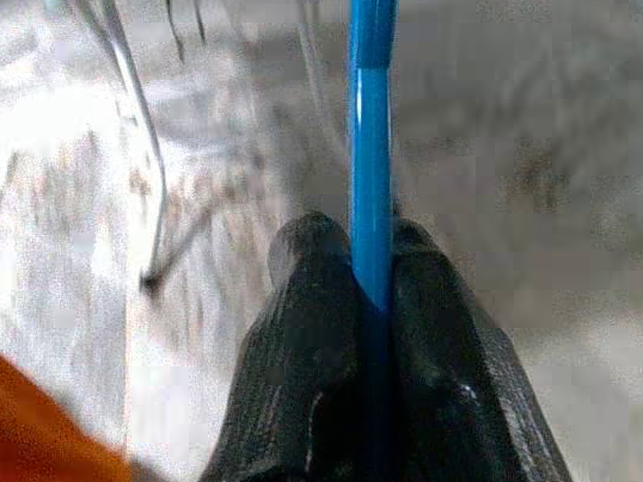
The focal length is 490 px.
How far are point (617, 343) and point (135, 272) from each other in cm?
82.9

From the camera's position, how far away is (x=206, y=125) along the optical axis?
1.12m

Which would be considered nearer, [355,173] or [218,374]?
[355,173]

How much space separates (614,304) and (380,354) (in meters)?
0.88

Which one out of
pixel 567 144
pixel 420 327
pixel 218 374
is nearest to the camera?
pixel 420 327

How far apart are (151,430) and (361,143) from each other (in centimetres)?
75.9

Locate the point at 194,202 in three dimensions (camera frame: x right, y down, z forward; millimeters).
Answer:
(-258, -78, 980)

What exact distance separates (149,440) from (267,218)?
42.7 cm

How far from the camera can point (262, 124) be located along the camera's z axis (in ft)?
3.61

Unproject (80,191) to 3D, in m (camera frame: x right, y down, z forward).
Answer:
(-0.517, -0.106, 1.035)

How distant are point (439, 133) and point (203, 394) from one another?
2.285 feet

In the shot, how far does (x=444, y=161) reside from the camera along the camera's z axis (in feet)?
3.22

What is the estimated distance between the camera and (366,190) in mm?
75

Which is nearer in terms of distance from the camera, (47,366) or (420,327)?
(420,327)

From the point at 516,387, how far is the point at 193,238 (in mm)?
910

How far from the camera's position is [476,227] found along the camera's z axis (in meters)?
0.89

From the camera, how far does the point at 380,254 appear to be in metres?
0.07

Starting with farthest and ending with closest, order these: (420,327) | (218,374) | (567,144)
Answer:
1. (567,144)
2. (218,374)
3. (420,327)

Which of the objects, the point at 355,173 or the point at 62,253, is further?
the point at 62,253

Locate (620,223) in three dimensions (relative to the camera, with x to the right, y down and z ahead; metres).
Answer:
(0.540, -0.031, 0.871)

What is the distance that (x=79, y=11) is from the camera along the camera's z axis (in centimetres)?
72.4

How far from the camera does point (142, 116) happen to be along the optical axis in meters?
0.86

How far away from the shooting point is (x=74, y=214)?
3.268 feet
